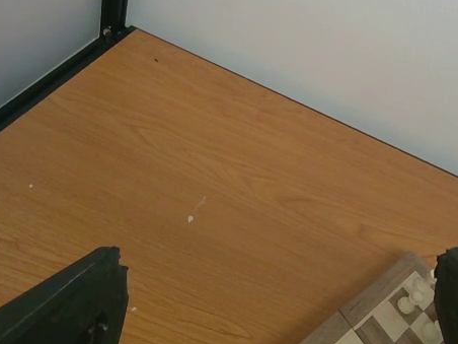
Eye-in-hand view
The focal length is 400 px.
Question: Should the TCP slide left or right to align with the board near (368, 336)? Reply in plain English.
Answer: Going by the photo, right.

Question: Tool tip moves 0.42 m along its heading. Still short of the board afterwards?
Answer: nope

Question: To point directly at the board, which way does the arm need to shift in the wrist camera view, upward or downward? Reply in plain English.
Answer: Down, in its own frame.

